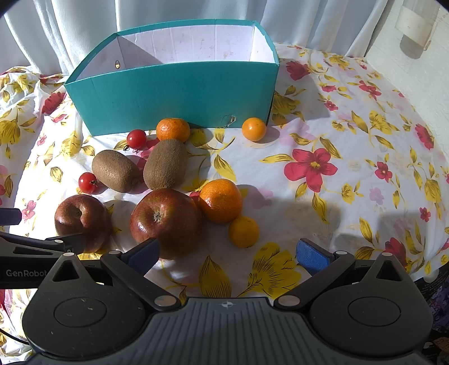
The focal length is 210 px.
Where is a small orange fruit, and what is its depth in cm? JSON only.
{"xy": [220, 202], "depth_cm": 20.1}
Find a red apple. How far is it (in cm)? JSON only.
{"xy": [169, 216], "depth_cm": 17.0}
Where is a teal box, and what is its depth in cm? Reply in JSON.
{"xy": [208, 72], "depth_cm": 20.9}
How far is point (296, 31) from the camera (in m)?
0.423
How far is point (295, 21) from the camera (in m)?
0.394
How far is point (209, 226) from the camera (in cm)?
21.9
